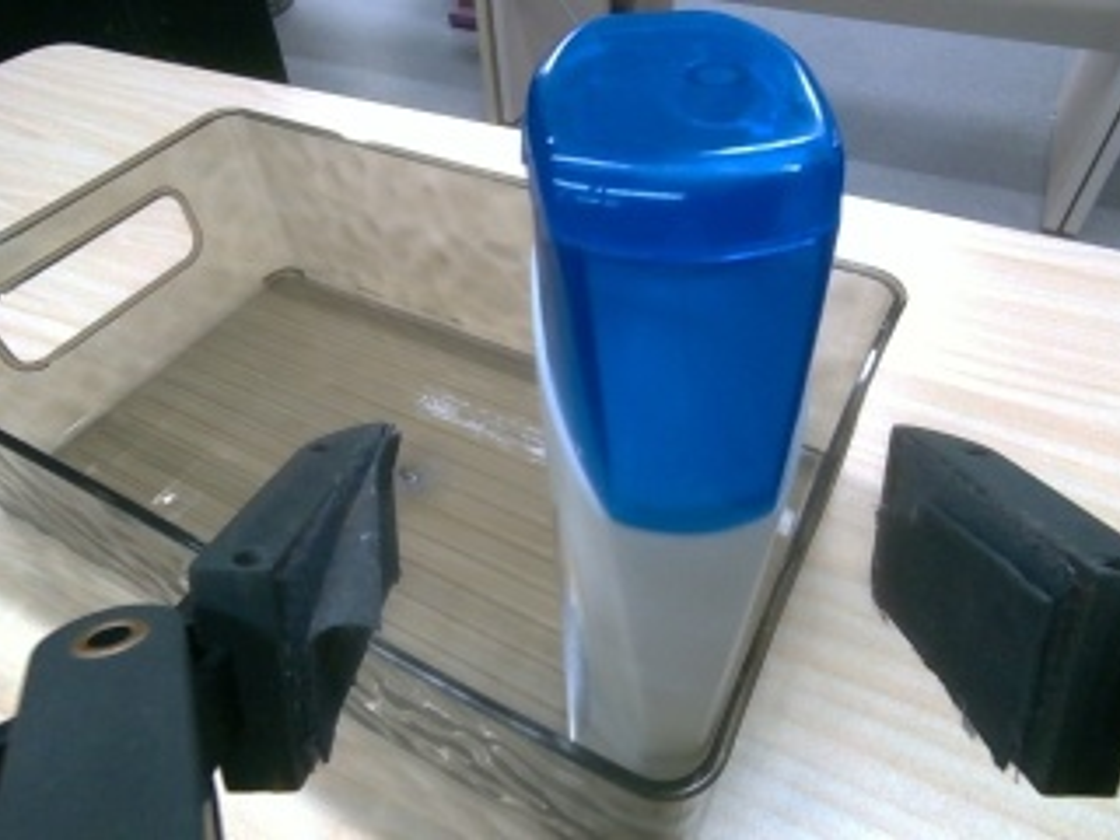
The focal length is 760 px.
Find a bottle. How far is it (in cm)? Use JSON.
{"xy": [684, 134], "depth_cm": 7.3}
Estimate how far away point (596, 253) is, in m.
0.072
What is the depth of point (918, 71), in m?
1.779
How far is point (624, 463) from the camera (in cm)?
8.3
